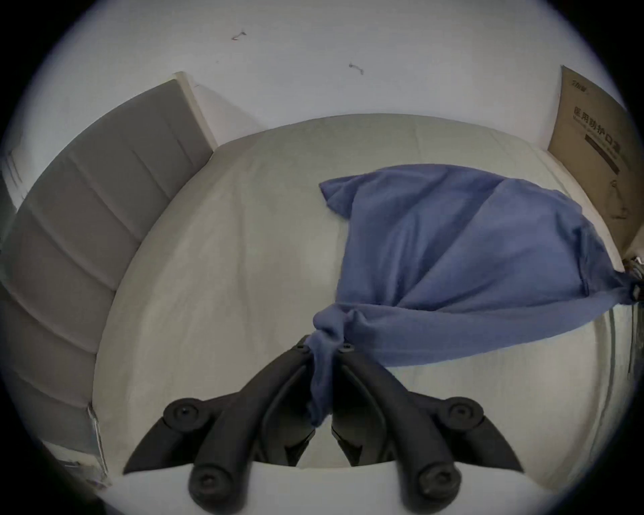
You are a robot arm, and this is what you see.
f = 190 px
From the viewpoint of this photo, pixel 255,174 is 0.353 meters away.
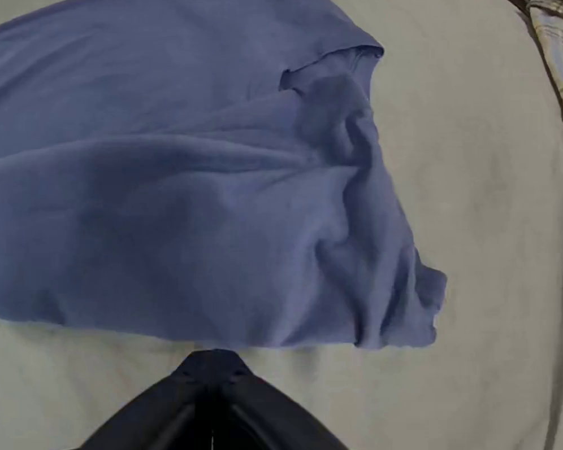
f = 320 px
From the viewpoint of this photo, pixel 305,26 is 0.242 meters away.
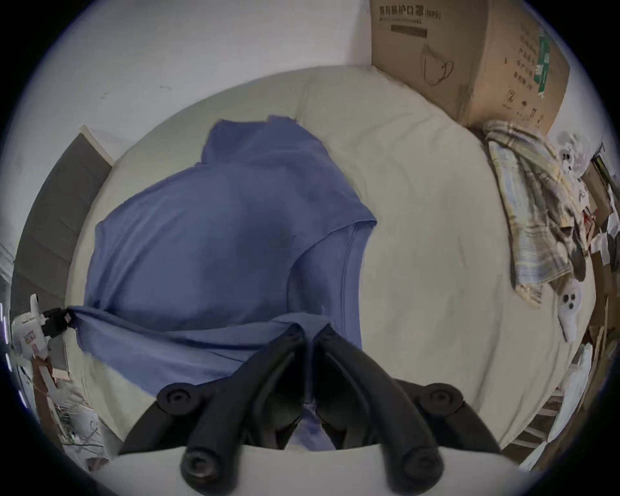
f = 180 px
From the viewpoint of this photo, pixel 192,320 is 0.163 meters away.
